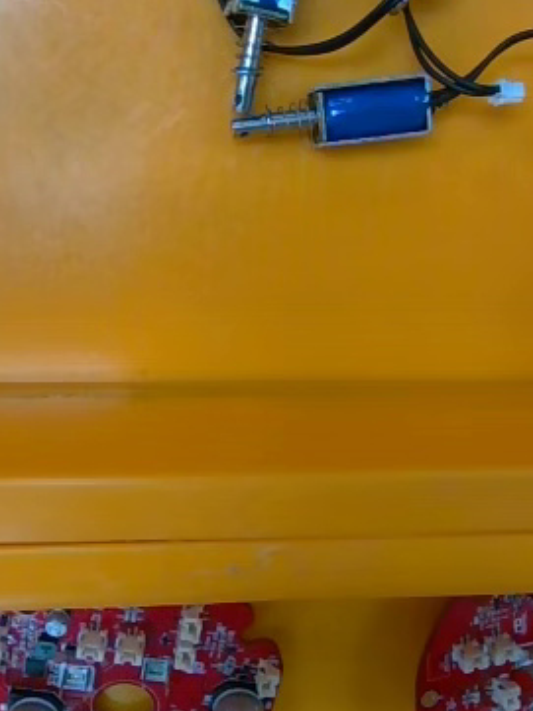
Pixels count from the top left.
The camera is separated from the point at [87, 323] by 21.6 centimeters.
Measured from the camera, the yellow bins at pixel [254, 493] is 16.4 centimeters away.
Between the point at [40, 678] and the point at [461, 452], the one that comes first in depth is the point at [461, 452].
